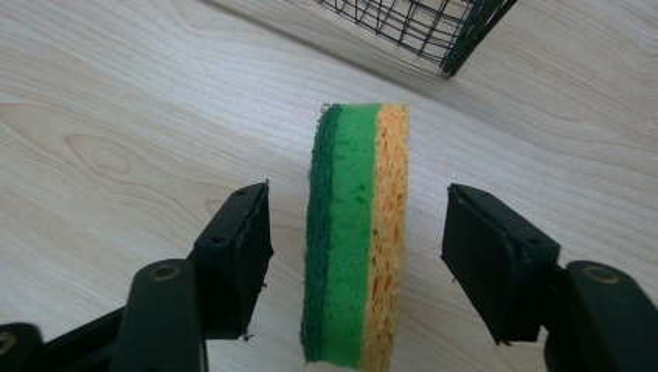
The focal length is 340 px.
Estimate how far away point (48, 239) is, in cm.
20.3
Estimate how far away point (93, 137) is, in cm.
20.5
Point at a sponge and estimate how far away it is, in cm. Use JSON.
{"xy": [357, 175], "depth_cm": 8.7}
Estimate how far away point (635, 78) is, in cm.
17.9
